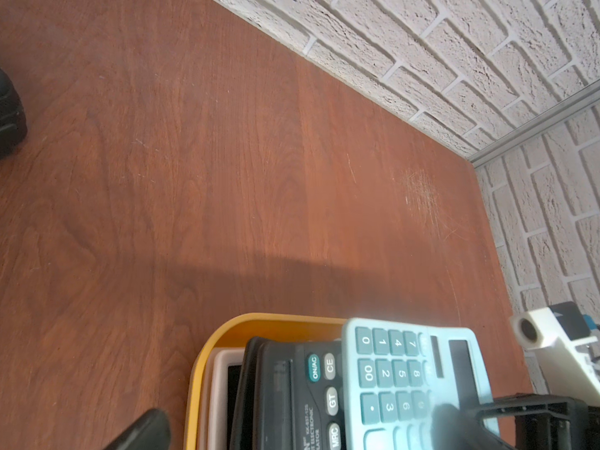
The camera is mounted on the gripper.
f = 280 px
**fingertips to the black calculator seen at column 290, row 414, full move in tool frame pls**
0.8 cm left, 7.1 cm down and 5.1 cm forward.

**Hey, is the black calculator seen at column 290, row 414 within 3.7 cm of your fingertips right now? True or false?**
False.

